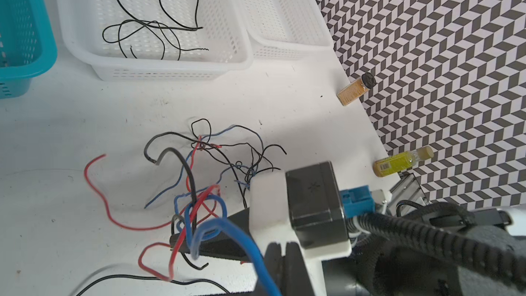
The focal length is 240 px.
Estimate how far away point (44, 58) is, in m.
0.275
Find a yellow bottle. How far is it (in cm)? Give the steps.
Position in the image: (400, 163)
Opposite edges: (373, 171), (433, 152)
Size in the image = √((433 - 373)² + (171 - 152)²) = 63 px
True size ≈ 15.2 cm
Distance = focal length × true size / size in the image = 240 × 15.2 / 63 = 57.9 cm
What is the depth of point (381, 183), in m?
0.675
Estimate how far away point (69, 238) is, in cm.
30.3
